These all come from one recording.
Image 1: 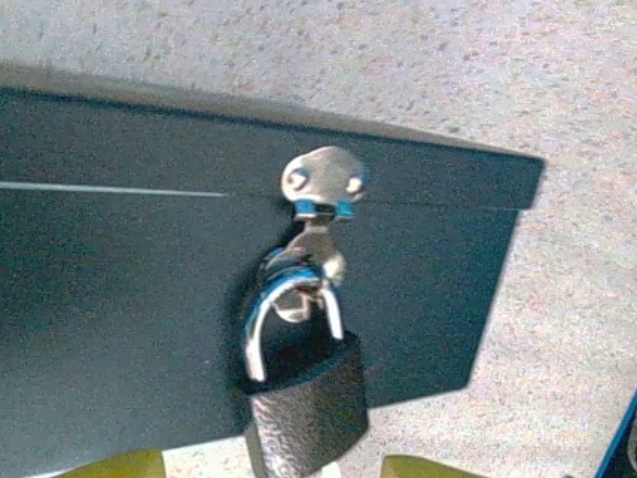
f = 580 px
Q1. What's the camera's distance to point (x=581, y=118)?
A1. Around 16.0 inches

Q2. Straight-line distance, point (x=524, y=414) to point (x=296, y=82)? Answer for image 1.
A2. Around 13.8 inches

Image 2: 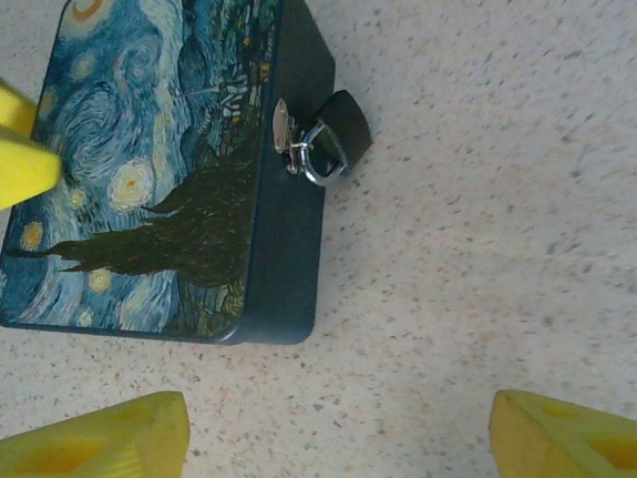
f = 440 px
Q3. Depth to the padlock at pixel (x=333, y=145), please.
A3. Around 7.9 inches

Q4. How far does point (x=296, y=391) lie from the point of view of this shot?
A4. Around 8.3 inches

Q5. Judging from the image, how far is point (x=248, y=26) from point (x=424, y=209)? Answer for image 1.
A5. Around 5.4 inches

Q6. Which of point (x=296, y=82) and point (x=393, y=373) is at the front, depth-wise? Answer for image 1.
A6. Point (x=393, y=373)

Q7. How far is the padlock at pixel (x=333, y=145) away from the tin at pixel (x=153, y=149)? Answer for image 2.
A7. Around 3.1 inches

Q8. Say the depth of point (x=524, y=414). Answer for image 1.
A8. Around 18.9 inches

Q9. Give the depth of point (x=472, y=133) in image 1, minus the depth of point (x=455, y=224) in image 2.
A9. 5.6 inches

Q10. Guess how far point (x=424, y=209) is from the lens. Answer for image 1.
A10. Around 5.9 inches

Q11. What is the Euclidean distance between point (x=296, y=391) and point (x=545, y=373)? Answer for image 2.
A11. Around 4.4 inches

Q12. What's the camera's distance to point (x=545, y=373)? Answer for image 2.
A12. Around 6.9 inches

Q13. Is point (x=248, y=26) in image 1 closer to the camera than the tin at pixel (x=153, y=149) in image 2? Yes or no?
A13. No

